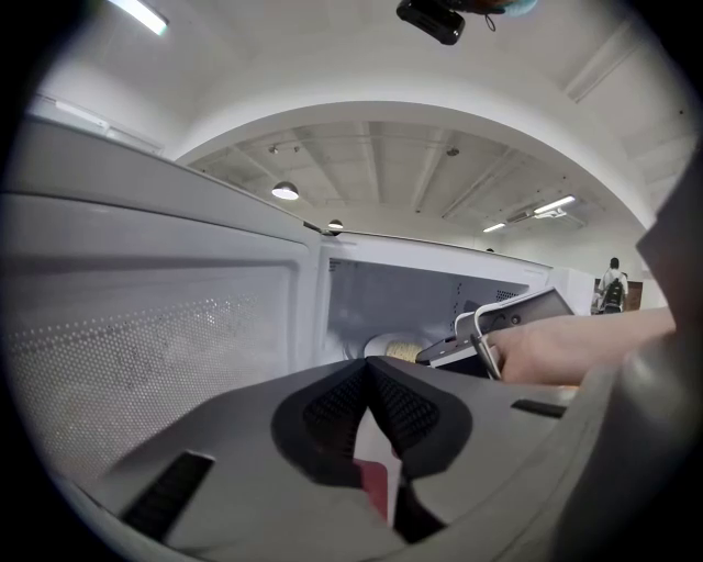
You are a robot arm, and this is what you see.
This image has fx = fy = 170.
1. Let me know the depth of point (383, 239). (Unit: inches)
7.4in
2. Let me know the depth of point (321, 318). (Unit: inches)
8.3in
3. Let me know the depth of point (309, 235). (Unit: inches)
6.2in
